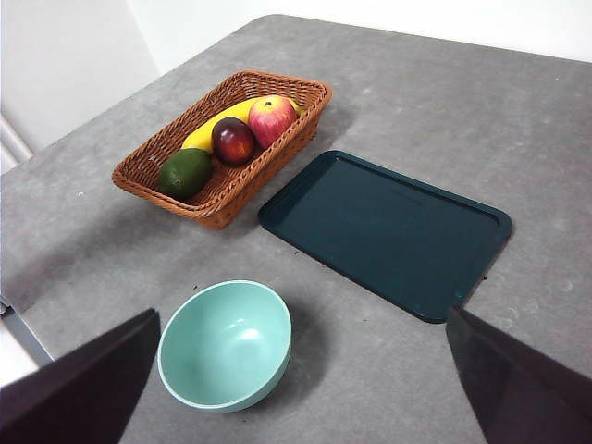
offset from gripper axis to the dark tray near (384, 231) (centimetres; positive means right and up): [9.3, -11.4]
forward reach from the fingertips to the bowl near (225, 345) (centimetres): 23.3
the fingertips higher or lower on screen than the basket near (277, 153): lower
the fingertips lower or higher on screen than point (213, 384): higher
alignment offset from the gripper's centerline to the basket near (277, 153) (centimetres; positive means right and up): [-3.3, -4.0]
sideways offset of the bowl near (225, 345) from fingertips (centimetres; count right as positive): -7.7
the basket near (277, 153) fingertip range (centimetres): 42.9
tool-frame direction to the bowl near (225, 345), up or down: down
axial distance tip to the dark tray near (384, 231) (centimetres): 33.9
